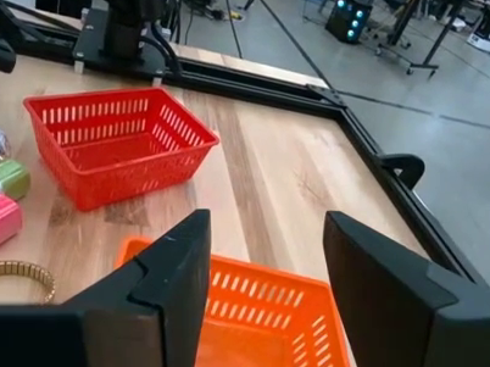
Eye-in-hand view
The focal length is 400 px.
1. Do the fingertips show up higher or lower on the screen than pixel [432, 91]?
lower
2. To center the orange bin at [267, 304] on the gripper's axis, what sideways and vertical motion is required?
right 1.5 centimeters and down 14.4 centimeters
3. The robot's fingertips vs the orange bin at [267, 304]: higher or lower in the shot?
higher
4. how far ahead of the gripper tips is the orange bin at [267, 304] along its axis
around 13.6 centimeters
